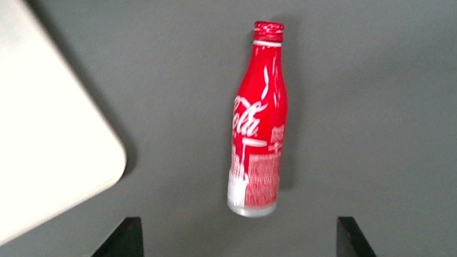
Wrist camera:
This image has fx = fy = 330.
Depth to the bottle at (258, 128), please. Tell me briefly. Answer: Seen from the camera, the bottle at (258, 128) lies at a depth of 29.3 cm.
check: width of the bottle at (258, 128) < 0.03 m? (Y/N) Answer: N.
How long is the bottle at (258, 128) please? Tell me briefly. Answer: Along its longest axis, the bottle at (258, 128) measures 18.3 cm.
